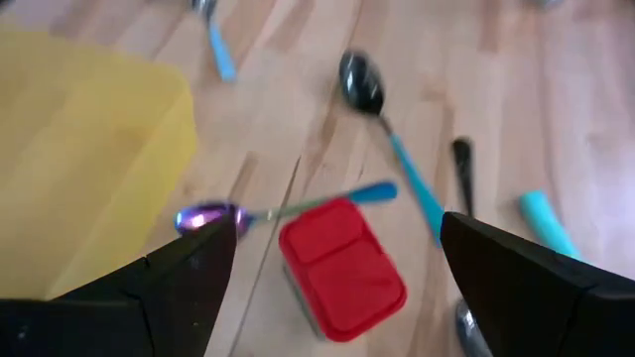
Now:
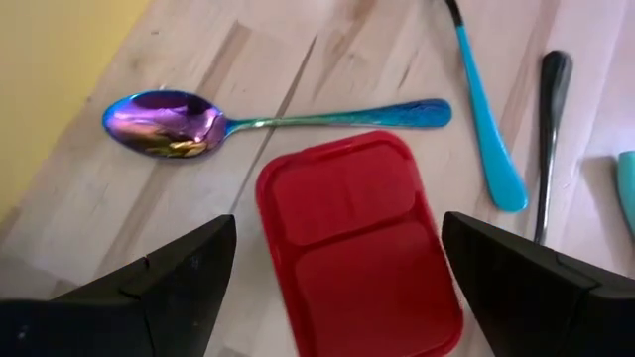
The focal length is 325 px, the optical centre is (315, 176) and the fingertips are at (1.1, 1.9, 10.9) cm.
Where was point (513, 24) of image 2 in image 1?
[427, 126]
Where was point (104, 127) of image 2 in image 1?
[176, 229]
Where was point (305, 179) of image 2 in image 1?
[301, 230]
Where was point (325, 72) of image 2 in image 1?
[308, 178]
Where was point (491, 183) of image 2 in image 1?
[434, 227]
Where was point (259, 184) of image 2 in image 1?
[278, 238]
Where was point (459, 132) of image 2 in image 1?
[406, 200]
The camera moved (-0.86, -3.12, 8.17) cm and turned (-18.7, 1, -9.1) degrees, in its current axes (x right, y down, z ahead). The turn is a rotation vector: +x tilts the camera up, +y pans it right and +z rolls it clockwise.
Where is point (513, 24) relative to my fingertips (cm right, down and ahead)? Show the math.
In image 1: (427, 126)
Lens distortion: small
With the camera's turn undone = (427, 126) rotated by (18.7, -1, 9.1) degrees = (448, 29)
Disparity in x = 448 - 513 = -65 px
Pixels from centre = 448 - 315 = 133 px
Depth = (focal length * move right - pixels from centre * move ahead) / disparity = (325 * (-0.86) - 133 * 8.17) / (-65) = (-279.5 - 1086.61) / (-65) = -1366.11 / (-65) = 21.0 cm
Right of the camera ≈ 12.9 cm
Down from the camera ≈ -10.0 cm
Offset = (right, down, depth) - fingertips = (12.9, -10.0, 21.0) - (1.1, 1.9, 10.9) = (11.8, -11.9, 10.1) cm
If I closed now, would that point be between the fingertips? no
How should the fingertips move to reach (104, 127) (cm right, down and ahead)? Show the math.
In image 1: (176, 229)
Lens distortion: small
With the camera's turn undone = (176, 229) rotated by (18.7, -1, 9.1) degrees = (169, 99)
Disparity in x = 169 - 104 = 65 px
Pixels from centre = 169 - 315 = -146 px
Depth = (focal length * move right - pixels from centre * move ahead) / disparity = (325 * (-0.86) - (-146) * 8.17) / 65 = (-279.5 - (-1192.82)) / 65 = 913.32 / 65 = 14.1 cm
Right of the camera = (x - centre x) * depth / focal length = (104 - 315) * 14.1 / 325 = -9.2 cm
Down from the camera = (y - centre y) * depth / focal length = (127 - 176) * 14.1 / 325 = -2.1 cm
Offset = (right, down, depth) - fingertips = (-9.2, -2.1, 14.1) - (1.1, 1.9, 10.9) = (-10.3, -4.0, 3.2) cm
If I closed now, would that point be between the fingertips? no
